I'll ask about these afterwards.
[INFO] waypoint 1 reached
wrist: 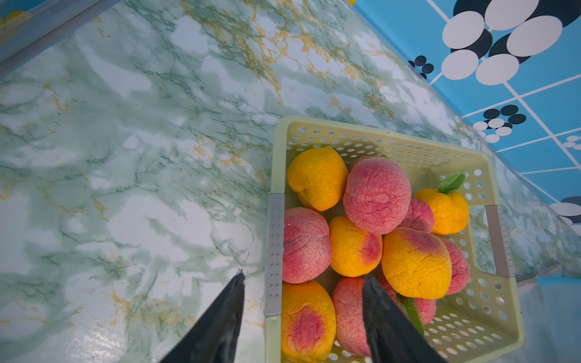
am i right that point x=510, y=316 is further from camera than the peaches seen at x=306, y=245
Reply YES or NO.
YES

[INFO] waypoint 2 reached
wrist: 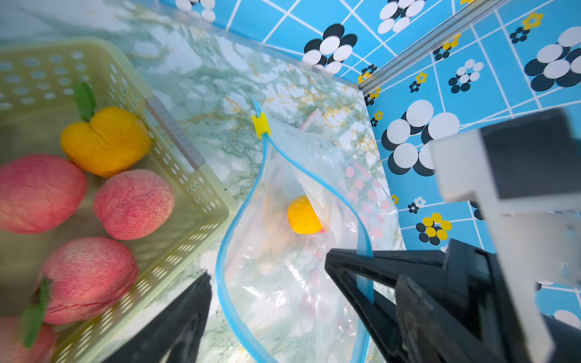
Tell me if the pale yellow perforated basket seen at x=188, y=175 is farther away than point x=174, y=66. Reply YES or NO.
NO

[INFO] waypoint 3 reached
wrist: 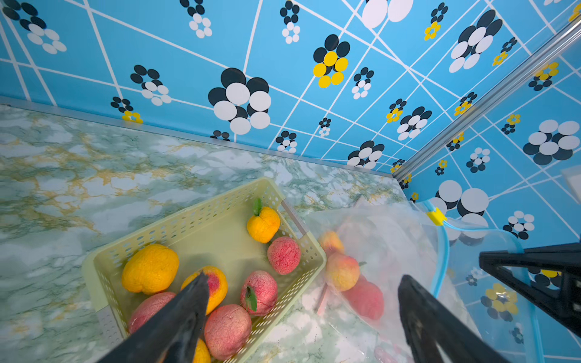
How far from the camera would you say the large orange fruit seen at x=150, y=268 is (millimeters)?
292 millimeters

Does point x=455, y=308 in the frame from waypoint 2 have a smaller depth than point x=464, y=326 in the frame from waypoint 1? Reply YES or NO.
YES

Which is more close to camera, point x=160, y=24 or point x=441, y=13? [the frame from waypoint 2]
Point x=160, y=24

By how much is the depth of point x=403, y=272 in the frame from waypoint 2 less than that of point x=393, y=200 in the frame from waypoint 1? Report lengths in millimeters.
62 millimeters

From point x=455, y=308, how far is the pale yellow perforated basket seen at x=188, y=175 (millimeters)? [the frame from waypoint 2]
254 millimeters

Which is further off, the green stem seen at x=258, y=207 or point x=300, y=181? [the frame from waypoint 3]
Point x=300, y=181

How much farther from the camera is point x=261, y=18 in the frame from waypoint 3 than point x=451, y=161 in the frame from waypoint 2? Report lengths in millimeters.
303 millimeters

